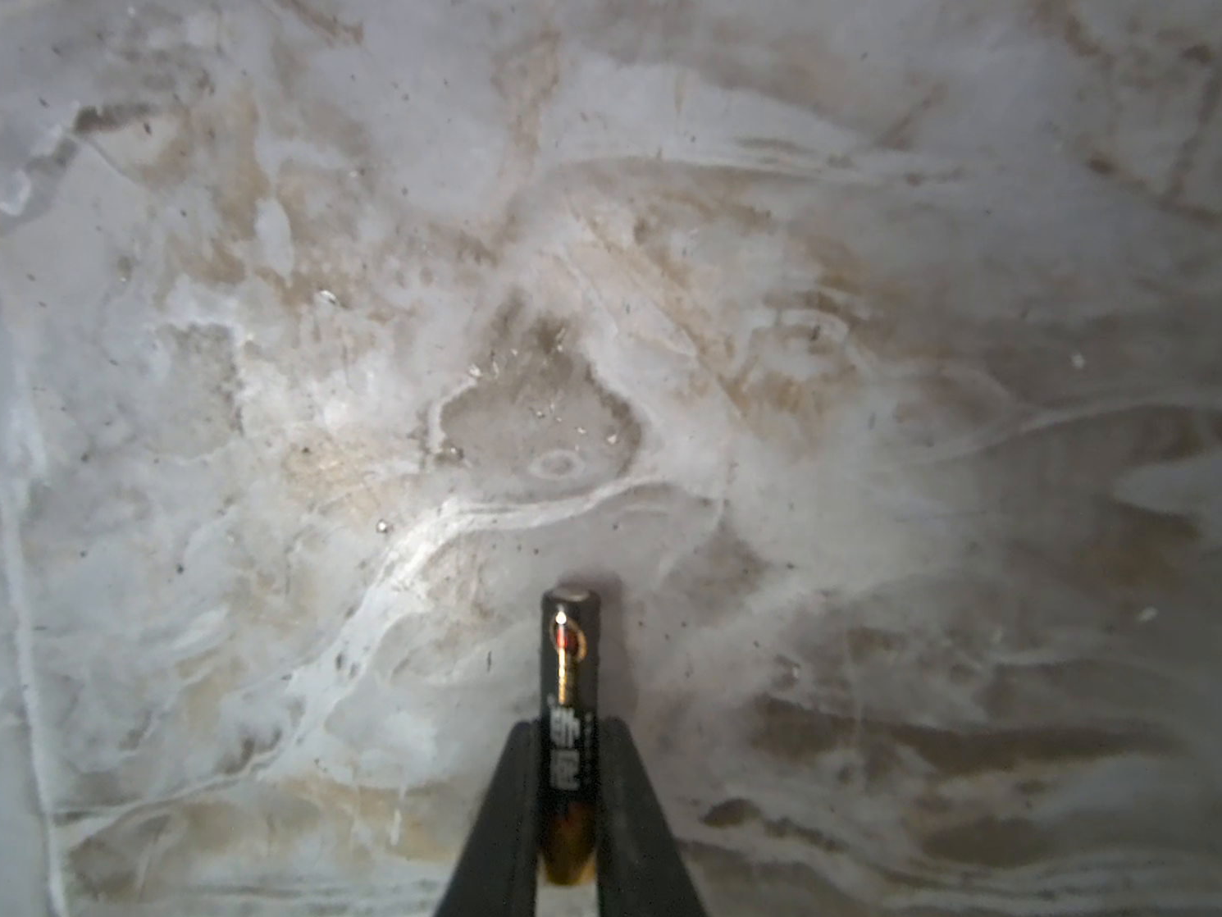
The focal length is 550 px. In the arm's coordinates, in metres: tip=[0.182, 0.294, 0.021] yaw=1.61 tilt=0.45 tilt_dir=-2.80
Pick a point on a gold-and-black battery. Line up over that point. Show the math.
Gold-and-black battery: at (567, 806)
Where the gripper would land: (562, 749)
Gap right in the image ≈ 0.002 m
Gap up in the image ≈ -0.005 m
Image right, in the arm's axes = (cos(yaw), sin(yaw)) = (cos(1.61), sin(1.61)) = (-0.039, 0.999)
Image up, in the arm's axes = (-sin(yaw), cos(yaw)) = (-0.999, -0.039)
Move = gap right × image right + gap up × image up = 0.002 × (-0.039, 0.999) + (-0.005) × (-0.999, -0.039) = (0.005, 0.002) m
Goal = tip + move = (0.182, 0.294) + (0.005, 0.002) = (0.187, 0.296) m
Length of the move = √(0.005² + 0.002²) = 0.005 m
Lined up before moving (within 0.02 m)? 0.005 < 0.02, so yes
